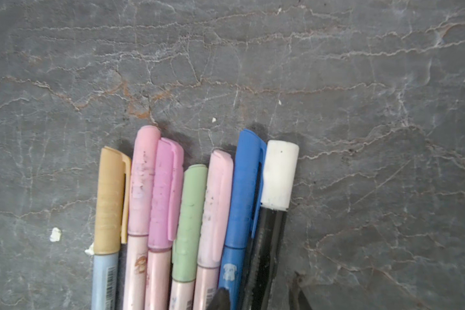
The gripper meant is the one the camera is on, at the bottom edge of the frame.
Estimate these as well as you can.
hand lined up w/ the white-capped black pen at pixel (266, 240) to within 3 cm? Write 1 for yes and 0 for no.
1
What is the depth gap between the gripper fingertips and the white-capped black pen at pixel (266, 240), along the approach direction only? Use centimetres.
2.2 cm or so.
